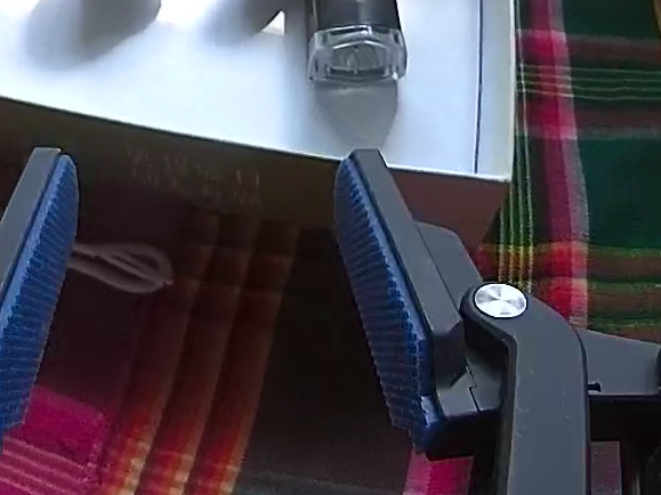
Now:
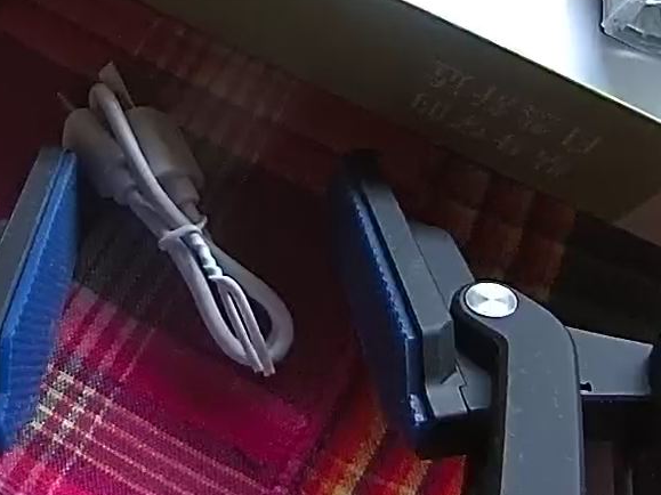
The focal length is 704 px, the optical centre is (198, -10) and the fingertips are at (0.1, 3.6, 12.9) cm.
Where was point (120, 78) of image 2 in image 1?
out of view
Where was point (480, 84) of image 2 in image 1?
[170, 158]
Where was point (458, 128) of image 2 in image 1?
[174, 190]
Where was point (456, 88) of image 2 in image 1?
[154, 165]
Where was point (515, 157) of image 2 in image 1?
[223, 201]
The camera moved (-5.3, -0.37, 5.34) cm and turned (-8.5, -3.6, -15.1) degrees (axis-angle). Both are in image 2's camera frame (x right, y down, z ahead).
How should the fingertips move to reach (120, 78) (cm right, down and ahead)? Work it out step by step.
In image 1: out of view, so can't triangulate
Depth ≈ 13.9 cm
Right of the camera = (x - centre x) · depth / focal length = (120 - 198) · 13.9 / 704 = -1.5 cm
Down from the camera = (y - centre y) · depth / focal length = (78 - (-10)) · 13.9 / 704 = 1.7 cm
Offset = (right, down, depth) - fingertips = (-1.5, 1.7, 13.9) - (0.1, 3.6, 12.9) = (-1.6, -1.9, 1.0) cm
Between the fingers? maybe
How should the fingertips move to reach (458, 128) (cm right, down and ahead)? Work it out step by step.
In image 1: (174, 190)
Lens distortion: large, but it has little effect on this depth
Corrected for the turn = (174, 190) rotated by (8.5, 3.6, 15.1) degrees = (182, 75)
Shift in x = 182 - 458 = -276 px
Pixels from centre = 182 - 198 = -16 px
Depth = (focal length · move right - pixels from centre · move ahead) / shift = (704 · (-5.3) - (-16) · 5.34) / (-276) = (-3731.2 - (-85.44)) / (-276) = -3645.76 / (-276) = 13.2 cm
Right of the camera ≈ 5.2 cm
Down from the camera ≈ 2.8 cm
Offset = (right, down, depth) - fingertips = (5.2, 2.8, 13.2) - (0.1, 3.6, 12.9) = (5.1, -0.8, 0.3) cm
Between the fingers? no
